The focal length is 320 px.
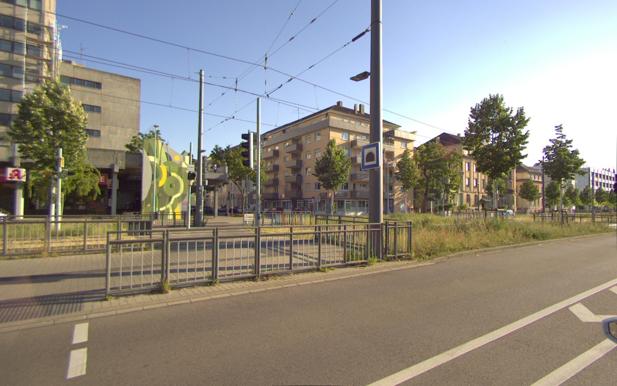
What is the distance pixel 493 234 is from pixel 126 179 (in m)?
48.4

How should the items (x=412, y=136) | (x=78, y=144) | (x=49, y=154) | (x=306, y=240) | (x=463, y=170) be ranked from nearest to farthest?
1. (x=306, y=240)
2. (x=49, y=154)
3. (x=78, y=144)
4. (x=412, y=136)
5. (x=463, y=170)

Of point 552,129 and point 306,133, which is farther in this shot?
point 306,133

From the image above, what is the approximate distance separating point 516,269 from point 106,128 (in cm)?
5612

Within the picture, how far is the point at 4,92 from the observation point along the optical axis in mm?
38534

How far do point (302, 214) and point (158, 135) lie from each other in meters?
27.4

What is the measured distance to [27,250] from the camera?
8882mm

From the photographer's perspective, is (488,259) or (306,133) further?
(306,133)

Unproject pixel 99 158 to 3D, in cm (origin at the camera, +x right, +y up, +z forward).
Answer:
(-2053, 341, 3071)

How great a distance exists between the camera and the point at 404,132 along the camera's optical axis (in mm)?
59901

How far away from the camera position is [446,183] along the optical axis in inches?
2445

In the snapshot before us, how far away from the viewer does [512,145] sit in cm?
1401

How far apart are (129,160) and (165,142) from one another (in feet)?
13.0

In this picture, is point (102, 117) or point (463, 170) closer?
point (102, 117)

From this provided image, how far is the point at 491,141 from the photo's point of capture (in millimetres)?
14931

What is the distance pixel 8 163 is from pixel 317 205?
126ft

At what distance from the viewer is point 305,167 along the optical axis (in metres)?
57.4

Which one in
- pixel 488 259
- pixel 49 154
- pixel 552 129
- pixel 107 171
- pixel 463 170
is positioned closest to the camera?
pixel 488 259

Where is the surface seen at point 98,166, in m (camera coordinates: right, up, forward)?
(-21.50, 2.84, 32.10)

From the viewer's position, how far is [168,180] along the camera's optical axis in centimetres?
3461

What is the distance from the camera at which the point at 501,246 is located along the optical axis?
10268 millimetres

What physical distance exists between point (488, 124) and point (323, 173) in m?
12.0

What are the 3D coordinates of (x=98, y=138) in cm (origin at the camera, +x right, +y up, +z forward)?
(-3224, 823, 4797)
